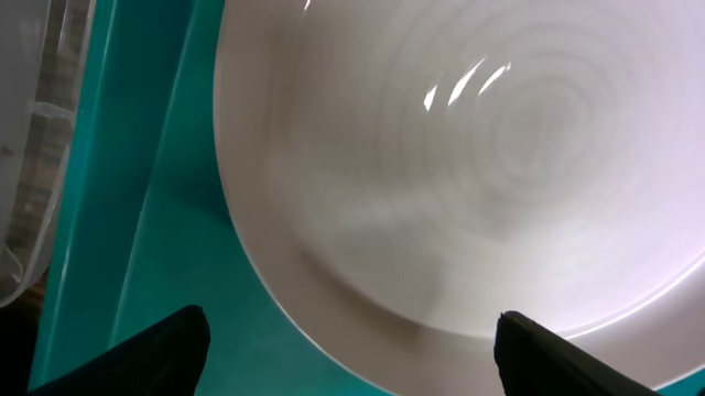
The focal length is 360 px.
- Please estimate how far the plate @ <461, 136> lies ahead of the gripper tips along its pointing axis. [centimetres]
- 3.5 cm from the fingertips.
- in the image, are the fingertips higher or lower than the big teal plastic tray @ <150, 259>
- The fingertips are lower in the image.
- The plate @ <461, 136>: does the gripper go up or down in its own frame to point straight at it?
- You'd move up.
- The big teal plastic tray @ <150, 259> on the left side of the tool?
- yes
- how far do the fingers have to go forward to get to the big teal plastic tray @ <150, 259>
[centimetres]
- The big teal plastic tray @ <150, 259>: 2.8 cm.
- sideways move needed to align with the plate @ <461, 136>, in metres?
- Roughly 0.034 m right.
